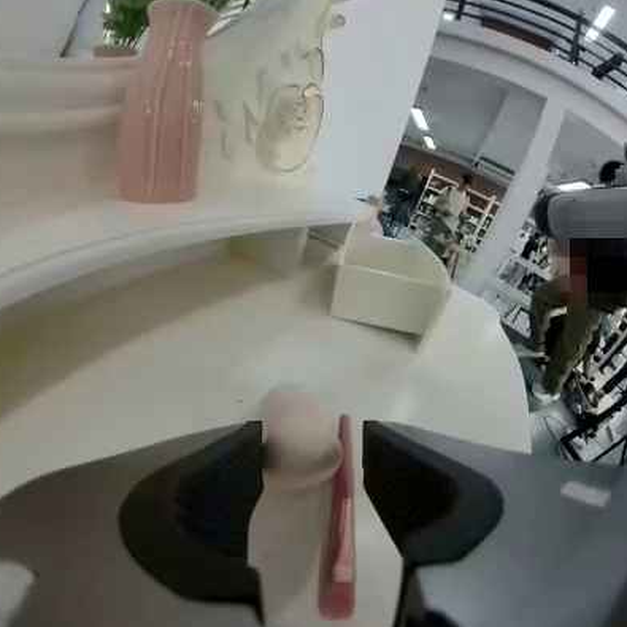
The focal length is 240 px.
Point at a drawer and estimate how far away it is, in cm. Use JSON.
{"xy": [384, 302], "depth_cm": 21.9}
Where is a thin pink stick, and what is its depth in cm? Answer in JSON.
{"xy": [340, 530], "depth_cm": 8.6}
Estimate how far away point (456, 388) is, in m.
0.196
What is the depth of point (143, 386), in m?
0.127
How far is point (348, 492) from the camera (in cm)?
10.2
